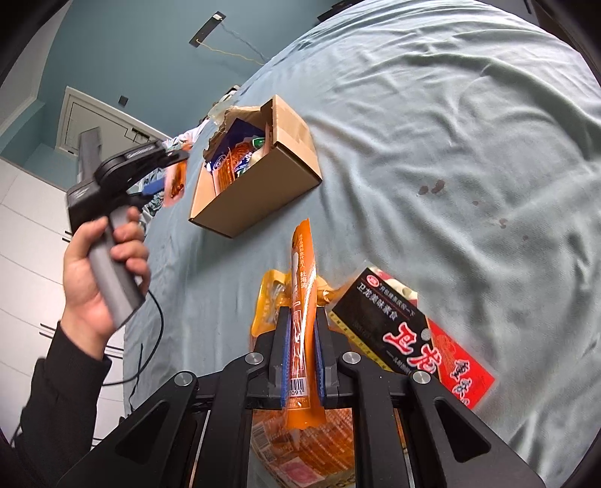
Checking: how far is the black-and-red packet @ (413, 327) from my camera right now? 0.137 metres, roughly.
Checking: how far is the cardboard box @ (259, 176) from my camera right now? 0.240 metres, roughly.
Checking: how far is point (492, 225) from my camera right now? 0.127 metres, roughly.
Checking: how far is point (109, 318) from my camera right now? 0.141 metres, roughly.
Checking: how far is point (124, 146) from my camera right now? 1.620 metres, roughly.
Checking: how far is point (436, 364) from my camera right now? 0.122 metres, roughly.
